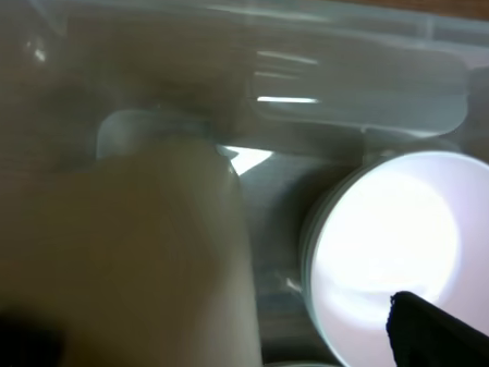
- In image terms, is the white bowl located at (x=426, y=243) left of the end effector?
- No
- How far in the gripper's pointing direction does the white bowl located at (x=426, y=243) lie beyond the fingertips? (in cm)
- 8.5cm
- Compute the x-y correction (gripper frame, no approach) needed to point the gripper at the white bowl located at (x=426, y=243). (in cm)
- Right: 10.6cm, down: 4.3cm
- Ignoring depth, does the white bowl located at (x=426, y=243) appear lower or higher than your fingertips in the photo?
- Higher
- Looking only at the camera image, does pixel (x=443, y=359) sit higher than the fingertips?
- No
